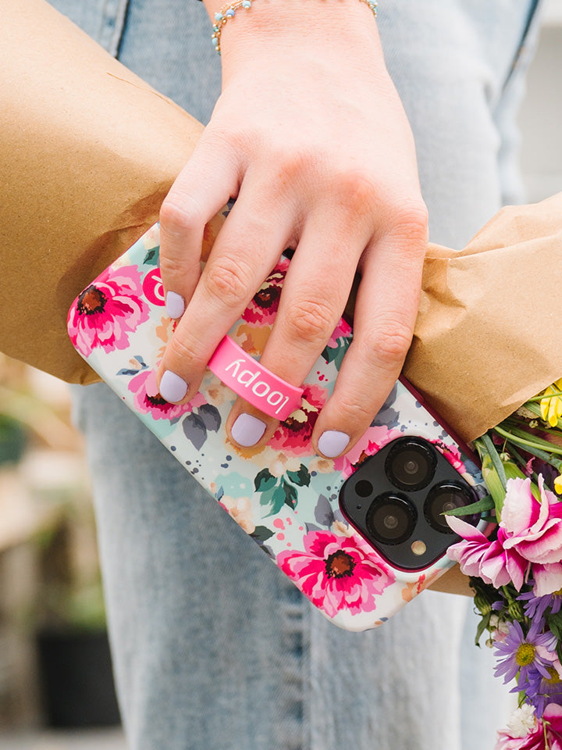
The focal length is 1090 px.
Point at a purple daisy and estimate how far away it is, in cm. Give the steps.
Pixel: (523, 654)
Edge pixels: (503, 682), (541, 623)
Span in the image = sqrt((541 - 503)**2 + (682 - 623)**2) = 70 px
Real span ~ 2.3 cm
Distance from the camera = focal length * real span / span in the image = 1090 * 2.3 / 70 = 35.8 cm
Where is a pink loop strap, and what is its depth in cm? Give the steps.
Pixel: (254, 380)
Edge pixels: (215, 351), (293, 410)
Span in the image = sqrt((293 - 215)**2 + (410 - 351)**2) = 98 px
Real span ~ 3.3 cm
Distance from the camera = focal length * real span / span in the image = 1090 * 3.3 / 98 = 36.7 cm
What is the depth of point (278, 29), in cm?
38.2
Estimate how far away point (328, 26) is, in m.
0.383
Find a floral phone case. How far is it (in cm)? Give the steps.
Pixel: (268, 472)
Edge pixels: (93, 281), (417, 591)
Span in the image = sqrt((417 - 93)**2 + (591 - 281)**2) = 448 px
Real span ~ 16.3 cm
Distance from the camera = focal length * real span / span in the image = 1090 * 16.3 / 448 = 39.7 cm
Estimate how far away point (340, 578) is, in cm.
39.4
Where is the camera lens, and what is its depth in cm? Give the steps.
Pixel: (391, 519)
Edge pixels: (388, 544), (394, 493)
Span in the image = sqrt((394 - 388)**2 + (544 - 493)**2) = 51 px
Real span ~ 1.8 cm
Distance from the camera = focal length * real span / span in the image = 1090 * 1.8 / 51 = 38.5 cm
